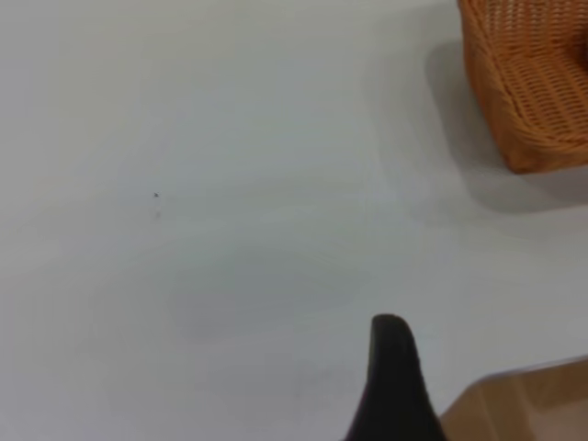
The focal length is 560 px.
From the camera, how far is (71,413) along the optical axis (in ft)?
1.324

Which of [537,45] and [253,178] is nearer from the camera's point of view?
[253,178]

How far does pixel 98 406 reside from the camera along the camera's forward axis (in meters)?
0.406

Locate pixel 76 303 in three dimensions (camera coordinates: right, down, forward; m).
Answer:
(-0.174, 0.060, 0.443)

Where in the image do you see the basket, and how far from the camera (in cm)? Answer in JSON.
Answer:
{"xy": [538, 83], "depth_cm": 53.6}

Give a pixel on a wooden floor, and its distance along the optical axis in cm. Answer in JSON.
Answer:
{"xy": [523, 410], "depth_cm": 41.1}

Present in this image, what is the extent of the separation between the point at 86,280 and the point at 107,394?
0.094 metres

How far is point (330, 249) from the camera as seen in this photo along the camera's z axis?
465 mm

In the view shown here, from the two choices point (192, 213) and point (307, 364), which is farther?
point (192, 213)

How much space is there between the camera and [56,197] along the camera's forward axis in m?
0.488

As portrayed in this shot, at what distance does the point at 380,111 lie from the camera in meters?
0.535

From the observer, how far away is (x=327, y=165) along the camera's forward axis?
1.657ft

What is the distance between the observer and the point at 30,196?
0.488 meters

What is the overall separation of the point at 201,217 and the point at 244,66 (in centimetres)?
17.4

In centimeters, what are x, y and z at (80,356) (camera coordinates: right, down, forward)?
(-16.4, 9.7, 42.3)

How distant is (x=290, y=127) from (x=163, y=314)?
0.208 m

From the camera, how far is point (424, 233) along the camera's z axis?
472 mm

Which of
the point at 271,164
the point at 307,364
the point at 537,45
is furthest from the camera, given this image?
the point at 537,45

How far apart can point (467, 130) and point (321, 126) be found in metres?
0.135
